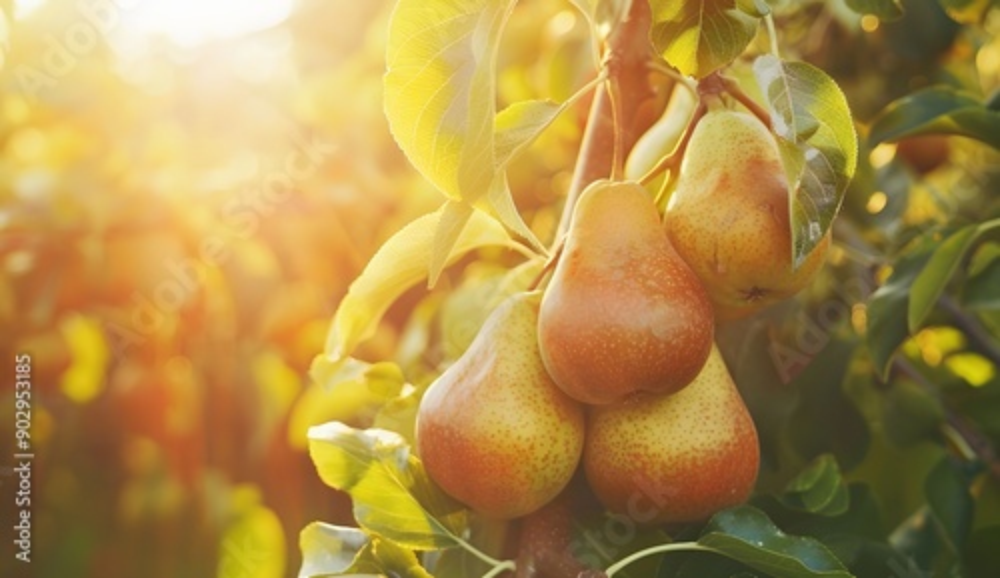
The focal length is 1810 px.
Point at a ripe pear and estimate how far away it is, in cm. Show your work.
Position in the image: (501, 421)
Edges: (497, 517), (509, 299)
Apparent span = sqrt((509 - 497)^2 + (517 - 299)^2) = 218 px
Real span: about 8.3 cm
Depth = focal length * real span / apparent span = 1810 * 8.3 / 218 = 68.9 cm
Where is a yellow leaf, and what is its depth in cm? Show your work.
Position in the image: (405, 271)
Edges: (325, 353), (477, 211)
Apparent span = sqrt((477 - 325)^2 + (353 - 211)^2) = 208 px
Real span: about 8.8 cm
Depth = focal length * real span / apparent span = 1810 * 8.8 / 208 = 76.6 cm
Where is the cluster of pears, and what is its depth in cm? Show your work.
Position in the image: (625, 347)
Edges: (489, 515), (777, 151)
Apparent span = sqrt((777 - 489)^2 + (515 - 151)^2) = 464 px
Real span: about 17.5 cm
Depth = focal length * real span / apparent span = 1810 * 17.5 / 464 = 68.3 cm
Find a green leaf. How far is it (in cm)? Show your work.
Position in the image: (809, 145)
Edges: (797, 63), (823, 237)
Apparent span = sqrt((823 - 797)^2 + (237 - 63)^2) = 176 px
Real span: about 6.4 cm
Depth = focal length * real span / apparent span = 1810 * 6.4 / 176 = 65.8 cm
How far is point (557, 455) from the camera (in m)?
0.683
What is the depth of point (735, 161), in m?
0.689
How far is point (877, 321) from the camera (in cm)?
87.4
